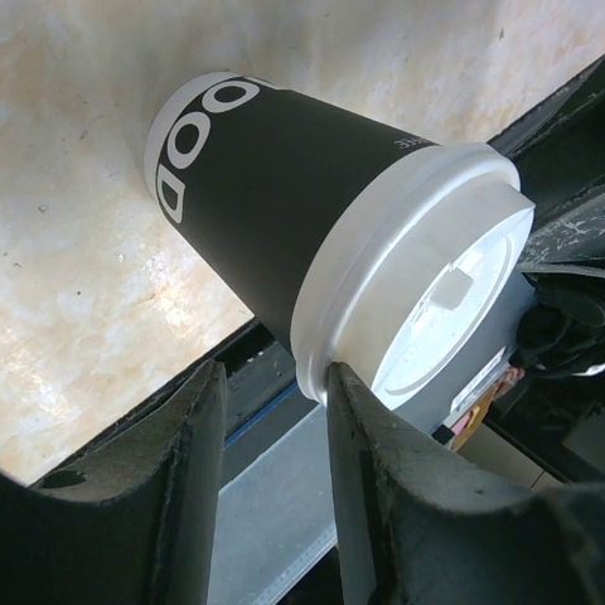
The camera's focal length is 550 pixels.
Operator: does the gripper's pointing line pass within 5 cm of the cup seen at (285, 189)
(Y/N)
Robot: Y
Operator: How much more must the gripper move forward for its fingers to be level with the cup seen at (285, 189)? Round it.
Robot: Approx. 4 cm
